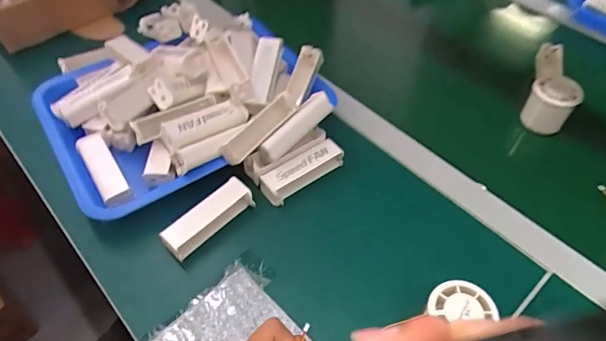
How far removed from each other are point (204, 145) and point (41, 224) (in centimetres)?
85.7

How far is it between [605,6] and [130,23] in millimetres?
758

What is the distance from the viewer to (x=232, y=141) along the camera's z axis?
47.8 centimetres

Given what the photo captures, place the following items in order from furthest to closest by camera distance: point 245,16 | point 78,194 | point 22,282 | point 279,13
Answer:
1. point 22,282
2. point 279,13
3. point 245,16
4. point 78,194

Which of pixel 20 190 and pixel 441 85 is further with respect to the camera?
pixel 441 85

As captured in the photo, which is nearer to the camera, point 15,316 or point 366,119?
point 366,119

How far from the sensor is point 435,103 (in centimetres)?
135.9

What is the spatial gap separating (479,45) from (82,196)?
3.212 ft

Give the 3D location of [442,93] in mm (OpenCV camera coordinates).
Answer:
(435, -238, 1353)

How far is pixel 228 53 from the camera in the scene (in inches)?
22.64

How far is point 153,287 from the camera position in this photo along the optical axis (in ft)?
1.513

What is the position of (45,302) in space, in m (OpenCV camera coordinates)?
(-0.634, 0.324, 1.070)

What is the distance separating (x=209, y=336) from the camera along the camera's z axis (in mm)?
405

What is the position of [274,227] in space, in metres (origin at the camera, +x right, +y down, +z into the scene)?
(-0.032, 0.065, 0.500)

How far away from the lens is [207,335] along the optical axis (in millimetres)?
406

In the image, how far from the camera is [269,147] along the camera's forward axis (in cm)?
49.0

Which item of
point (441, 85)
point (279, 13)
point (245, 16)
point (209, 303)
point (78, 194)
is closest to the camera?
point (209, 303)

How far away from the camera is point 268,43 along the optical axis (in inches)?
21.47

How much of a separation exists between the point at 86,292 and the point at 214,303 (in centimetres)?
82.2

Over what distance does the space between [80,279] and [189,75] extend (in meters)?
0.801

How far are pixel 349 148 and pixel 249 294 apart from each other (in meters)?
0.209

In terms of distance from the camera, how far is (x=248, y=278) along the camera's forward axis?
1.459 feet

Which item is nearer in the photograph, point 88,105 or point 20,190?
point 88,105
